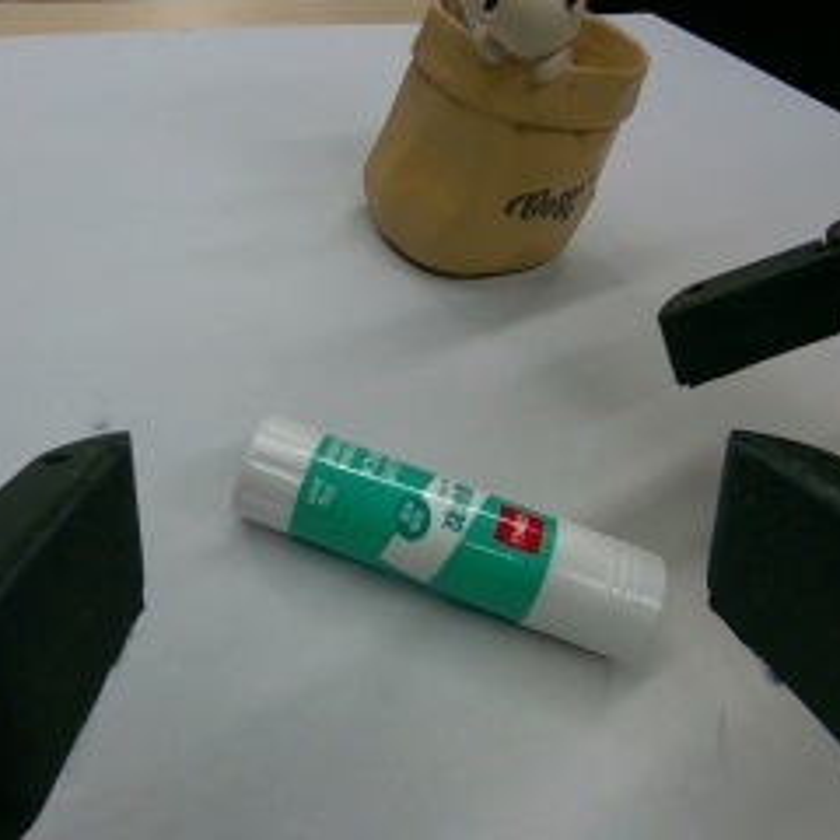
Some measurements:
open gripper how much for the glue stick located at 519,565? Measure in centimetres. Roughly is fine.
about 2cm
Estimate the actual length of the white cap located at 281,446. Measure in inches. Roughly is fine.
about 1in
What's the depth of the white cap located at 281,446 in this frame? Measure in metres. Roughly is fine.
about 0.17m
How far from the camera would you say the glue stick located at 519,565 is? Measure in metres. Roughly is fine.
about 0.16m
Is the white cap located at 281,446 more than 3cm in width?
no
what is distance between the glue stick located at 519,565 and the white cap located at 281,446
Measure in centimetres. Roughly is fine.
about 6cm
